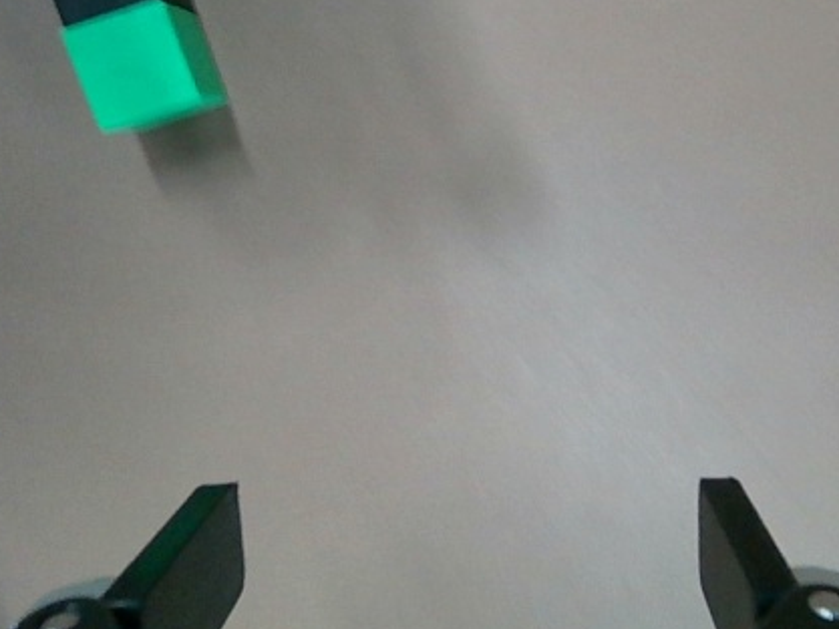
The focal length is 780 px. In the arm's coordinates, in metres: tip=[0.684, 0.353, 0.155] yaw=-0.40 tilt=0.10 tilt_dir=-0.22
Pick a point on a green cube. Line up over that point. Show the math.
Green cube: at (143, 65)
Where the gripper would land: (456, 324)
Offset right in the picture ≈ -0.097 m
Offset up in the picture ≈ 0.099 m
Picture right, in the arm's axes = (cos(yaw), sin(yaw)) = (cos(-0.40), sin(-0.40)) = (0.921, -0.389)
Picture up, in the arm's axes = (-sin(yaw), cos(yaw)) = (0.389, 0.921)
Move = offset right × picture right + offset up × picture up = -0.097 × (0.921, -0.389) + 0.099 × (0.389, 0.921) = (-0.051, 0.129) m
New position = tip + move = (0.684, 0.353) + (-0.051, 0.129) = (0.633, 0.482) m
Length of the move = √((-0.051)² + 0.129²) = 0.139 m
Lined up to begin with (within 0.02 m)? 0.139 ≥ 0.02, so no
